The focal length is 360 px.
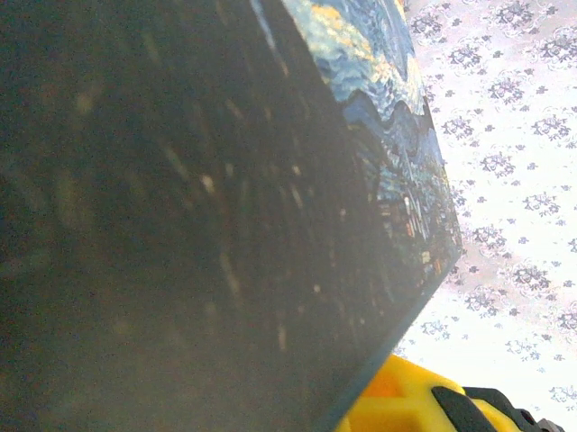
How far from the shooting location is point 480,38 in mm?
570

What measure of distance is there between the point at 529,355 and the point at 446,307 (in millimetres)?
137

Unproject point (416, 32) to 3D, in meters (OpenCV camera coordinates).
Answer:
(0.216, -0.321, 0.612)

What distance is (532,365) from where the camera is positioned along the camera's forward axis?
21.76 inches

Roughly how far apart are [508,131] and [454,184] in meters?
0.112

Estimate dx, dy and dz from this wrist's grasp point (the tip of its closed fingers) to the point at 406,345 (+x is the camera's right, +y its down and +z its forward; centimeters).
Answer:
(20.3, 19.8, 54.4)

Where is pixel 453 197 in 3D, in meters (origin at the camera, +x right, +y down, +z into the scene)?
(0.271, -0.032, 0.596)

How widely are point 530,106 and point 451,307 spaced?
0.346 meters

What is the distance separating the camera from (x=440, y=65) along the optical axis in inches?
23.52

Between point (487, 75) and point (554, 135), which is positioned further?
point (487, 75)

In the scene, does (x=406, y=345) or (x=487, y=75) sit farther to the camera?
(x=406, y=345)

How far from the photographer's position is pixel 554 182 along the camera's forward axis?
533mm

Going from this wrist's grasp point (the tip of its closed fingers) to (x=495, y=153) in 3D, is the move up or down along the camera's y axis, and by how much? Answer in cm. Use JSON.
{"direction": "up", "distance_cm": 13.7}

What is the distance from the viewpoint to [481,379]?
1.918 feet

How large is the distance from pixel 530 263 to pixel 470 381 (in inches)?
8.75

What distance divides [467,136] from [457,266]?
0.219 m

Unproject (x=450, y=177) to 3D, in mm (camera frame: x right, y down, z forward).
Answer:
(267, -66, 598)

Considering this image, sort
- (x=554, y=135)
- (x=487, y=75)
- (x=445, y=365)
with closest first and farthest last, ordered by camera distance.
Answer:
(x=554, y=135), (x=487, y=75), (x=445, y=365)

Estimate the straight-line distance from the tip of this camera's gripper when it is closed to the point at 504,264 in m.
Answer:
0.584

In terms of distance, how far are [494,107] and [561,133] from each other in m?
0.102

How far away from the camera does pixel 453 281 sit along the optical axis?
0.599m

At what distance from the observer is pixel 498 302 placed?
0.571m

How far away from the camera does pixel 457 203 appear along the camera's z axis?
593mm

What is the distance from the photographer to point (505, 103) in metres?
0.557

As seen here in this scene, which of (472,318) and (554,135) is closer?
(554,135)

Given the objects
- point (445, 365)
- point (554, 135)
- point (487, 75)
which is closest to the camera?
point (554, 135)
